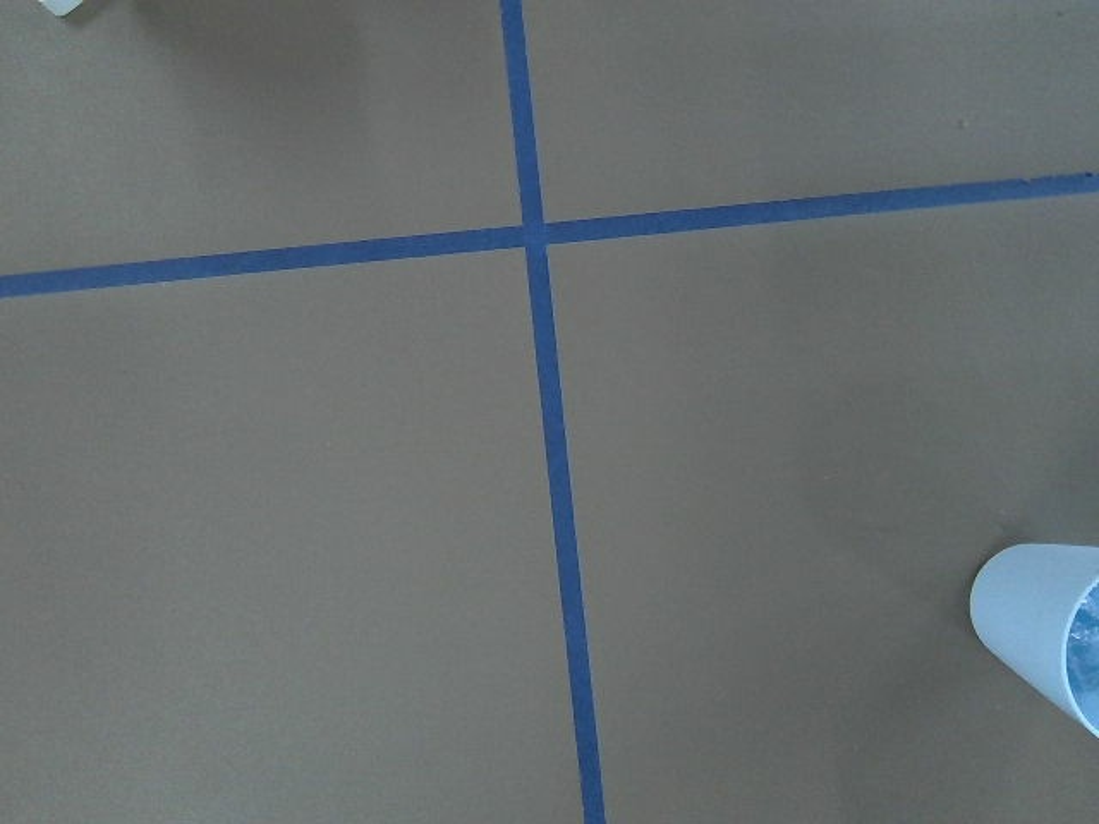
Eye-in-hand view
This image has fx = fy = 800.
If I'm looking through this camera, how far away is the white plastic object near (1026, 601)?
The depth is 13.1 in.
